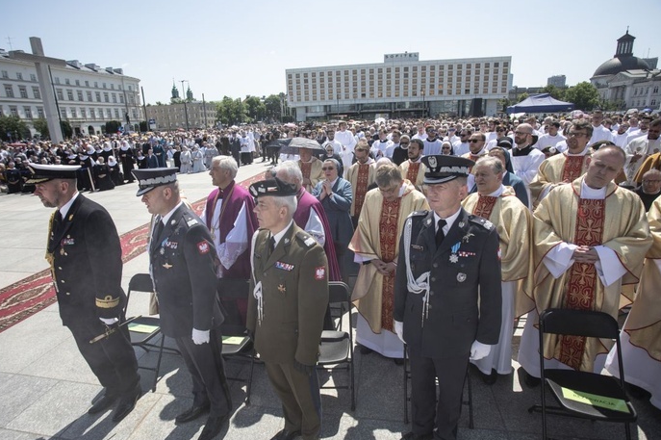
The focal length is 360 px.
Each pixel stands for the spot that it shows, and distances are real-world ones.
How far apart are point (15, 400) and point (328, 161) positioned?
4536 millimetres

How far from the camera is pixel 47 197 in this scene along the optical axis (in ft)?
10.5

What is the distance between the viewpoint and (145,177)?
9.53ft

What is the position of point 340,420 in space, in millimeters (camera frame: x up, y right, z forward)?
(-1821, 85, 3196)

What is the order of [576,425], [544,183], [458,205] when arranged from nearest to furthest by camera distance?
1. [458,205]
2. [576,425]
3. [544,183]

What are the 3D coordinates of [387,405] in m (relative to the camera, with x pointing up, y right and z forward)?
(-1.77, 0.54, 3.37)

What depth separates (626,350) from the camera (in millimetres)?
3622

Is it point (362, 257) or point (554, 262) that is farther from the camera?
point (362, 257)

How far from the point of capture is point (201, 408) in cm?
330

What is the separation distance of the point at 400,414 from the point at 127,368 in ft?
8.90

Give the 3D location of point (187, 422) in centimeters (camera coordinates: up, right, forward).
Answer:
(-187, -133, 322)

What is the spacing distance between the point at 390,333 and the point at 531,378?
4.75 feet

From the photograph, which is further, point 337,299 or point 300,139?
point 300,139

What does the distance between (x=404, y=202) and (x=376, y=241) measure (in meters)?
0.54

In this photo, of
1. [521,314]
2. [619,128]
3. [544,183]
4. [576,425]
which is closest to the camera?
[576,425]

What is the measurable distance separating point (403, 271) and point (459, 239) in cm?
53

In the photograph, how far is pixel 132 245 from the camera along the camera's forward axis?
819cm

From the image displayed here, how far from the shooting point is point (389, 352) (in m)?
4.12

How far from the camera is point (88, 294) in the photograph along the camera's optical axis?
3.28 m

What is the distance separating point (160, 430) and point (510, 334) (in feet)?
11.4

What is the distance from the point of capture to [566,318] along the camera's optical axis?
3.06 m

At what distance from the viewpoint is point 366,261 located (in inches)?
160

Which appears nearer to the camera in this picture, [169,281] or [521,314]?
[169,281]
